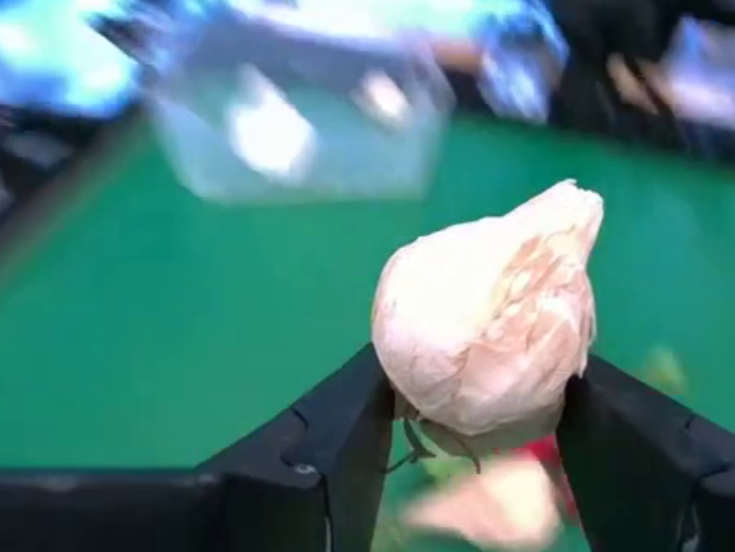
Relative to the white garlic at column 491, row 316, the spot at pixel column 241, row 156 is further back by 306 millimetres.
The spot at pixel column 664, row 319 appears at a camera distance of 346 millimetres.
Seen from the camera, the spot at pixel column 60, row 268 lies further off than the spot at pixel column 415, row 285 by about 275 millimetres.
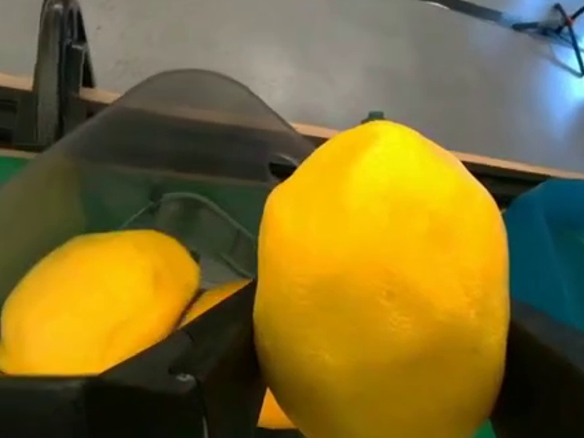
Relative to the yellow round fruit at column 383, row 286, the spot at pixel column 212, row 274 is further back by 126 millimetres.
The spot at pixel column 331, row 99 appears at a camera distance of 1326 millimetres.
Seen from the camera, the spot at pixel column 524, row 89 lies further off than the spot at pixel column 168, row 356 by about 1586 millimetres.
